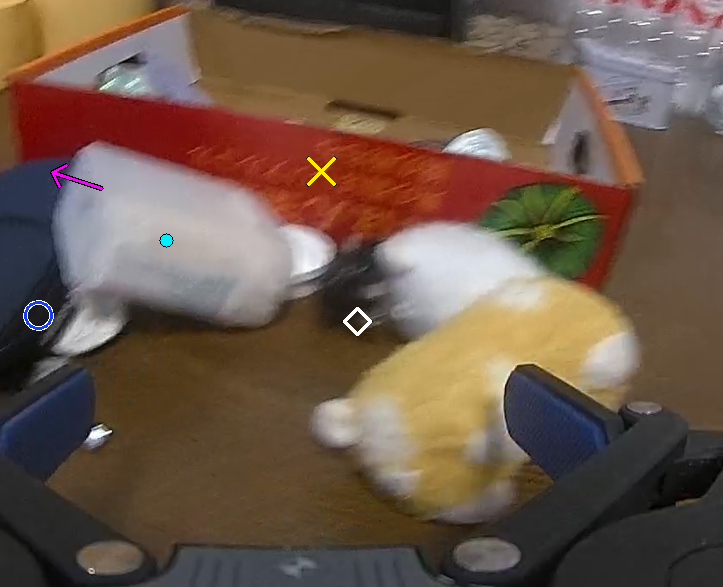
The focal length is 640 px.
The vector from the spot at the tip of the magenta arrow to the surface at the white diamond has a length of 162 millimetres.
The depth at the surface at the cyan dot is 225 millimetres.
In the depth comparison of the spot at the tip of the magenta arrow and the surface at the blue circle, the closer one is the surface at the blue circle.
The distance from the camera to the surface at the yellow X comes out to 291 millimetres.
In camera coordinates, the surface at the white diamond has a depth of 265 millimetres.
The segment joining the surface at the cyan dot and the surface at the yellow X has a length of 92 millimetres.
